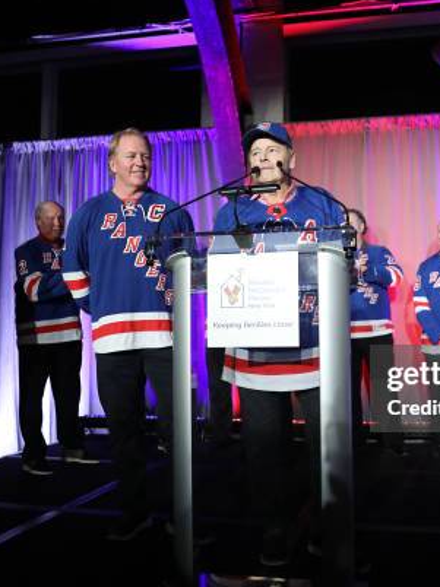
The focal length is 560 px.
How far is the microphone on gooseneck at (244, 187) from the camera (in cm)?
185.4
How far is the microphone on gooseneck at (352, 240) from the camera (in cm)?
181.4
